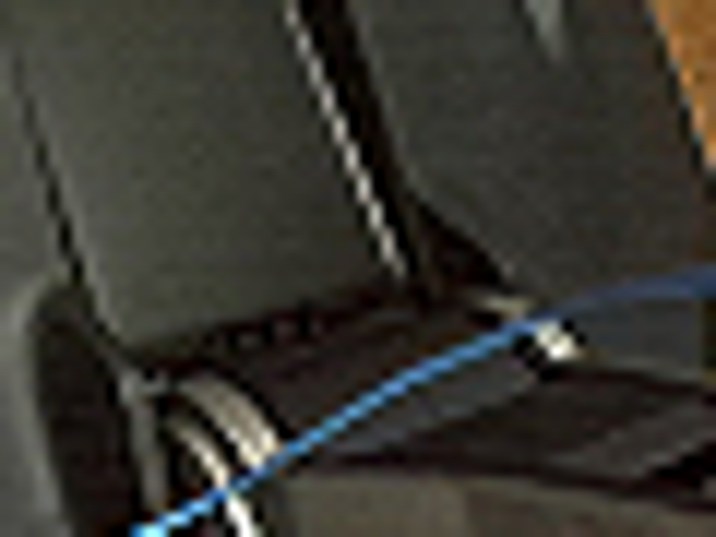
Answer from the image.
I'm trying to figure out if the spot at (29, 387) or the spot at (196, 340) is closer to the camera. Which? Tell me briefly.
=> That would be the spot at (29, 387).
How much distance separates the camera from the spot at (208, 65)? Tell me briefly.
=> Maybe 56.6 centimetres.
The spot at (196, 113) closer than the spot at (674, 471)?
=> no
